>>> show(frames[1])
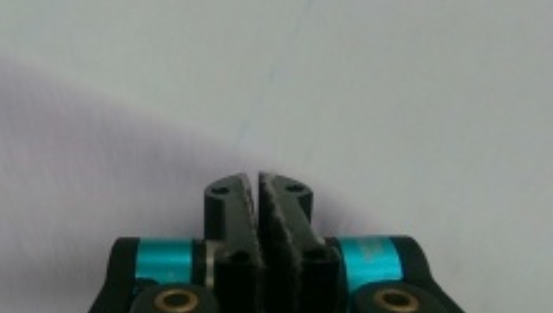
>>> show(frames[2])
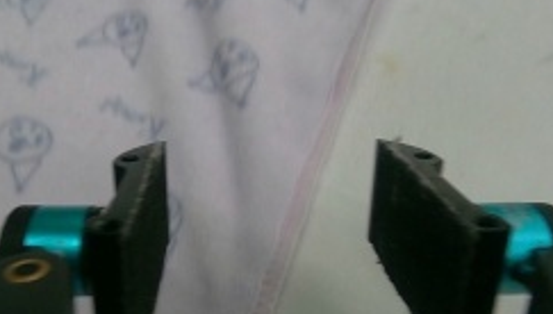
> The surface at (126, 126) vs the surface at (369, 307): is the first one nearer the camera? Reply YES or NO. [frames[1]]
NO
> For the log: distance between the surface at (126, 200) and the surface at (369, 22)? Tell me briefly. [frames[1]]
Looks like 3.8 inches.
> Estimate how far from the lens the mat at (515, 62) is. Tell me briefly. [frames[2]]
7.2 inches.
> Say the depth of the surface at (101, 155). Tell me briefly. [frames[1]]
The depth is 5.0 inches.
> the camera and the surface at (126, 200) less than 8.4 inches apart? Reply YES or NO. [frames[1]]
YES
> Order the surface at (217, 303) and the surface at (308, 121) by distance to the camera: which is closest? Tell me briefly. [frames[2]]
The surface at (217, 303) is closest.
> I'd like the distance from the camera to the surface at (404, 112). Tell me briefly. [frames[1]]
Depth: 6.0 inches.
